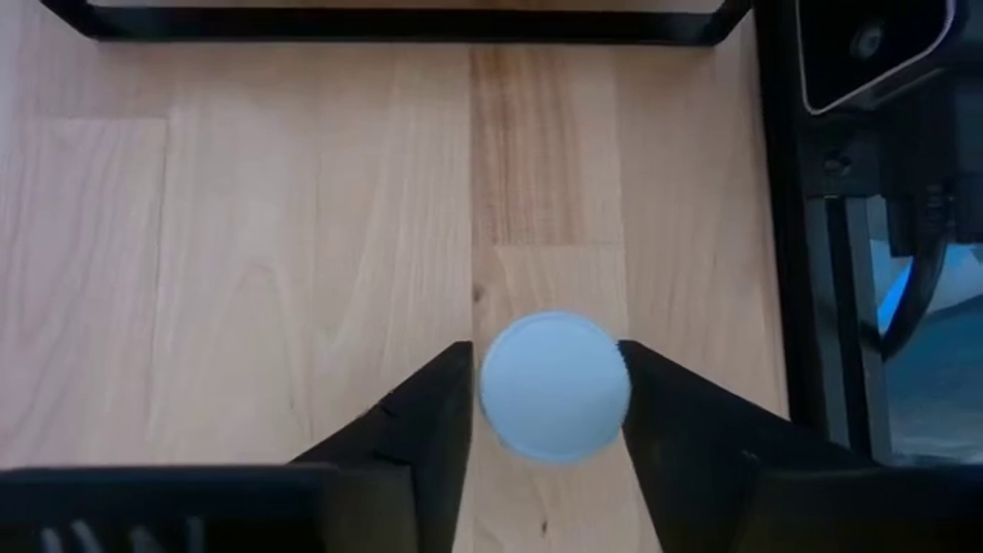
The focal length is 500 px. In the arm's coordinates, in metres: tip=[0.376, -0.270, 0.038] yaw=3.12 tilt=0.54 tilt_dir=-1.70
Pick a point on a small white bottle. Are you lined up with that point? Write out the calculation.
Small white bottle: pixel (556, 389)
Going straight down, the gripper lands at: (541, 368)
Offset right in the picture ≈ -0.001 m
Offset up in the picture ≈ -0.004 m
Picture right, in the arm's axes = (cos(yaw), sin(yaw)) = (cos(3.12), sin(3.12)) = (-1.000, 0.022)
Picture up, in the arm's axes = (-sin(yaw), cos(yaw)) = (-0.022, -1.000)
Move = offset right × picture right + offset up × picture up = -0.001 × (-1.000, 0.022) + (-0.004) × (-0.022, -1.000) = (0.001, 0.004) m
New position = tip + move = (0.376, -0.270) + (0.001, 0.004) = (0.377, -0.266) m
Distance to move = √(0.001² + 0.004²) = 0.004 m
Lined up (within 0.02 m)? 0.004 < 0.02, so yes
